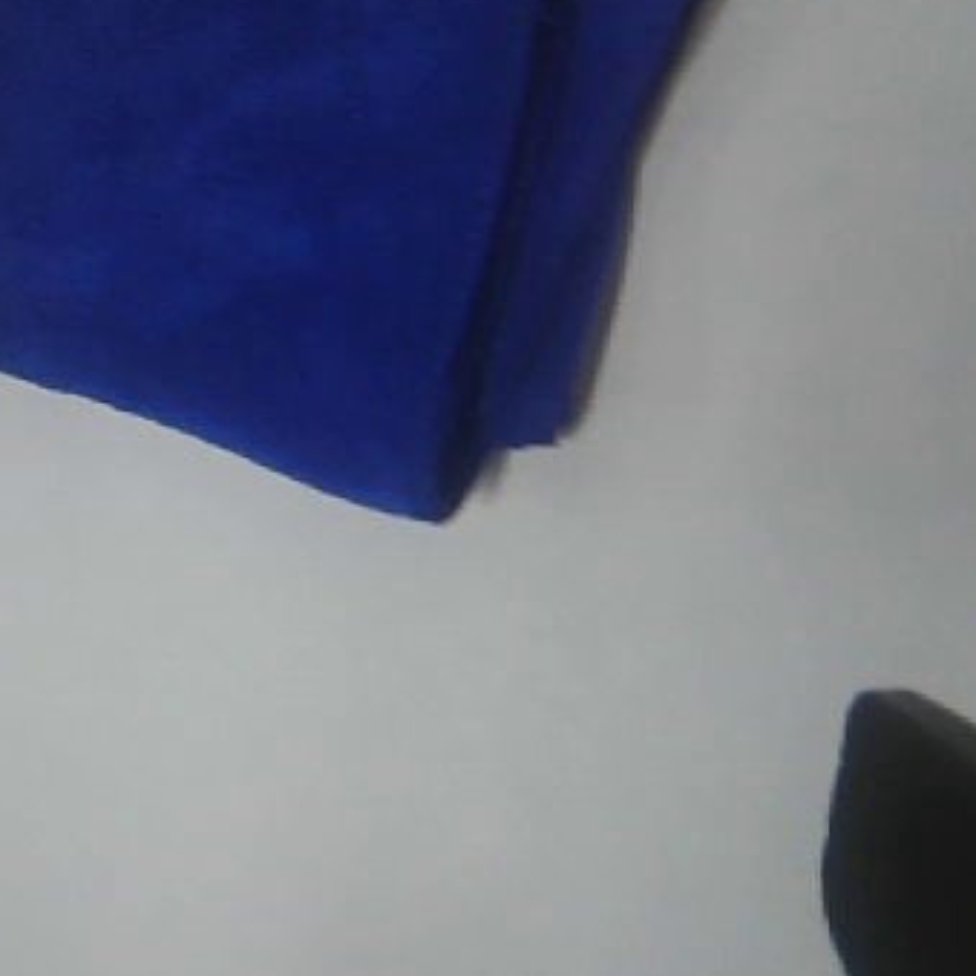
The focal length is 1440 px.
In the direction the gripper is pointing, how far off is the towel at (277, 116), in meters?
0.225m ahead.

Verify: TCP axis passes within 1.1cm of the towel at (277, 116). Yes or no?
no

